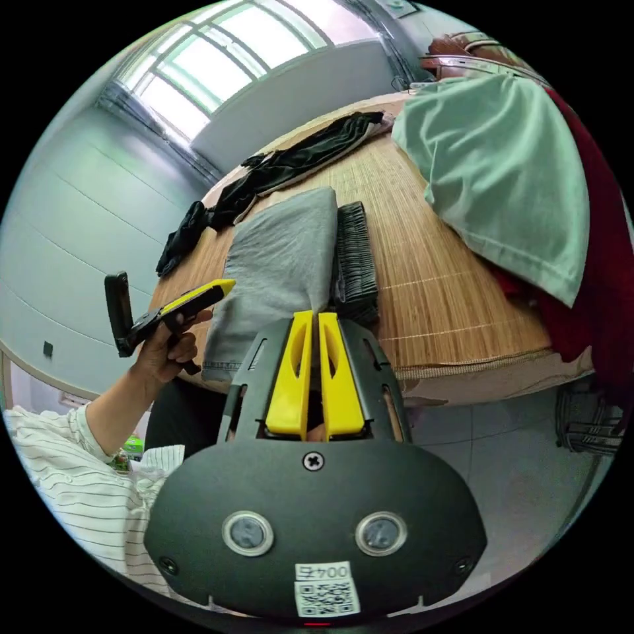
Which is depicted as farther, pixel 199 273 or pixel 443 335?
pixel 199 273

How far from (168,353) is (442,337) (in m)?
0.356

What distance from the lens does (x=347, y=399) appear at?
0.224 feet

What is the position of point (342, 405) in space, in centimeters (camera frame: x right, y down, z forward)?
(1.0, 3.2, 6.7)

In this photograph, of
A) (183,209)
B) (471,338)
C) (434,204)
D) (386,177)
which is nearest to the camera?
(471,338)

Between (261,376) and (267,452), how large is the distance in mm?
35

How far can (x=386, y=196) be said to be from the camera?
284mm

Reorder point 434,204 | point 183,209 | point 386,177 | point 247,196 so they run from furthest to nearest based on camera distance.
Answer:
point 183,209 → point 247,196 → point 386,177 → point 434,204

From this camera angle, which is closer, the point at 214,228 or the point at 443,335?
the point at 443,335

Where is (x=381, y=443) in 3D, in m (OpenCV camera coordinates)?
(0.020, 0.038, 0.048)

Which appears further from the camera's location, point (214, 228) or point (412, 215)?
point (214, 228)

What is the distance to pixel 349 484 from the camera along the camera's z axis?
3.8 centimetres

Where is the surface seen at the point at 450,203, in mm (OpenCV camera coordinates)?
(167, -146, 164)

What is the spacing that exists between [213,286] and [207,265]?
45.9cm

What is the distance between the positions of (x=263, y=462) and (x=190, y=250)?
3.583 ft

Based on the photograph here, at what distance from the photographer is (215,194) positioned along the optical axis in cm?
110.2

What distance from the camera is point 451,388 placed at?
17.0cm

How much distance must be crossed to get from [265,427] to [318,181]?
0.555 meters

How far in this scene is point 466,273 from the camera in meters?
0.174

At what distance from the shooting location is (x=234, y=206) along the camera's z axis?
574mm

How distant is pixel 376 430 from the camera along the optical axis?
57 millimetres

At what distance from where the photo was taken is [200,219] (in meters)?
0.763

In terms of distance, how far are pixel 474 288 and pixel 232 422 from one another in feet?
0.827
